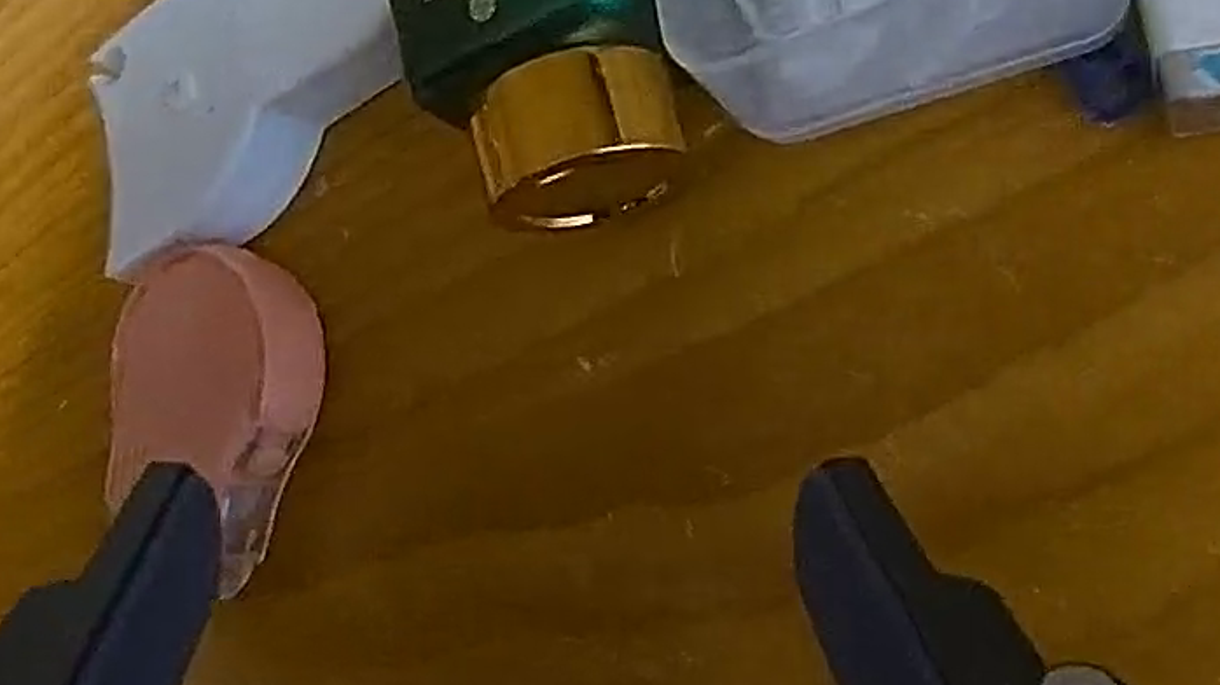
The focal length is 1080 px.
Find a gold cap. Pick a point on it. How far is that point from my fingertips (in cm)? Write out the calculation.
Where the fingertips would meet: pixel (518, 497), depth: about 12.9 cm
Gold cap: pixel (574, 135), depth: about 14.3 cm
Ahead = object depth - fingertip depth = 14.3 - 12.9 = 1.4 cm
Right of the fingertips: about 0.8 cm
Down from the fingertips: about -4.5 cm
Distance = sqrt(ahead^2 + right^2 + down^2) = sqrt(1.4^2 + 0.8^2 + (-4.5)^2) = 4.8 cm
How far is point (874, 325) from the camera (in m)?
0.144
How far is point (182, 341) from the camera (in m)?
0.197
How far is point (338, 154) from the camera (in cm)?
20.5
